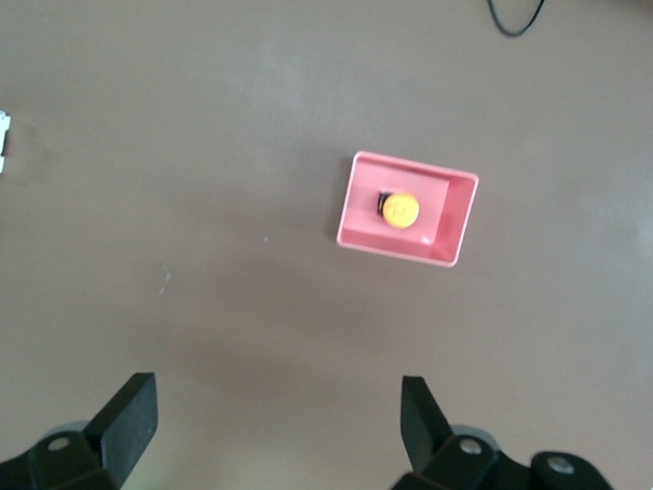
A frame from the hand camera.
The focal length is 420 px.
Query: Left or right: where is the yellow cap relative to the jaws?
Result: Right.
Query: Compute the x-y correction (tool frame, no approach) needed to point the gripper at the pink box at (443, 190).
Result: Right by 18.7 cm, then up by 7.3 cm.
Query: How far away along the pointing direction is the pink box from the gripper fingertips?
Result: About 38.7 cm.
